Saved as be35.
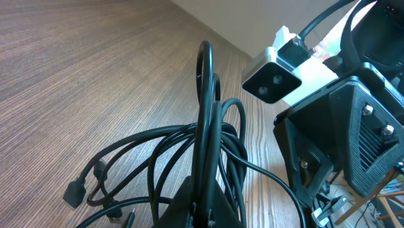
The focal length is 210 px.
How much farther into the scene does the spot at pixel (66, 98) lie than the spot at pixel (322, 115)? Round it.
around 12 centimeters
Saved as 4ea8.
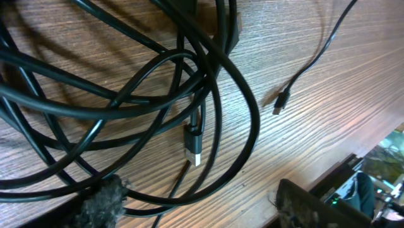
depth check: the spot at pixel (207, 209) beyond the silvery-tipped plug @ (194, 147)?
yes
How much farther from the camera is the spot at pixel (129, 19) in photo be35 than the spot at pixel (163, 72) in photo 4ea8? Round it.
42 centimeters
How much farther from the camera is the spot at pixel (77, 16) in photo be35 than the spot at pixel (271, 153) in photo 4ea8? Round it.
20 centimeters
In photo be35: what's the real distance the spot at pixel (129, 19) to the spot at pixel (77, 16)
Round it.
around 14 centimeters
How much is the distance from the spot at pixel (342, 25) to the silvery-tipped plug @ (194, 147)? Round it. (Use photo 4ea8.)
around 19 centimeters
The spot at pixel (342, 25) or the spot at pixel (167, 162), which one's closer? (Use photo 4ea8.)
the spot at pixel (167, 162)
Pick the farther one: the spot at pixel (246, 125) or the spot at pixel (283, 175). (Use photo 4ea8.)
the spot at pixel (283, 175)
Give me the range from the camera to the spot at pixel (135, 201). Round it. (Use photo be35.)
around 21 centimeters
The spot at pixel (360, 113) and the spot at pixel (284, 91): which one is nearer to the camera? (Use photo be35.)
the spot at pixel (360, 113)
